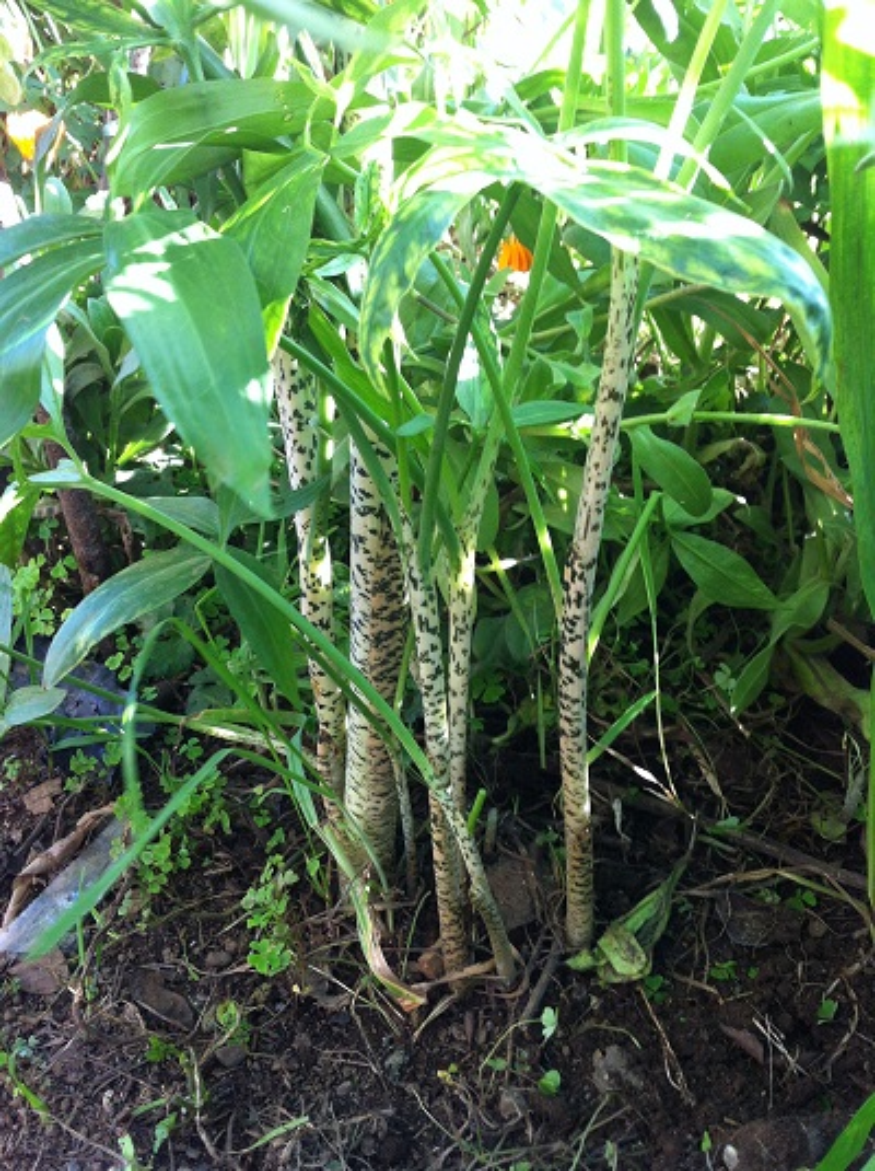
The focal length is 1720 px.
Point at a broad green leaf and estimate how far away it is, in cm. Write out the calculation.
Location: (593, 209)
Opposite edges: (401, 200), (808, 265)
Apparent span = √((808 - 401)² + (265 - 200)²) = 412 px
Physical span ≈ 21.0 cm
Depth = focal length × physical span / apparent span = 1720 × 21.0 / 412 = 87.7 cm
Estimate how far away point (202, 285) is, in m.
0.906
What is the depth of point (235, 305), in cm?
89.5
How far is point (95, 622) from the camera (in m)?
1.240
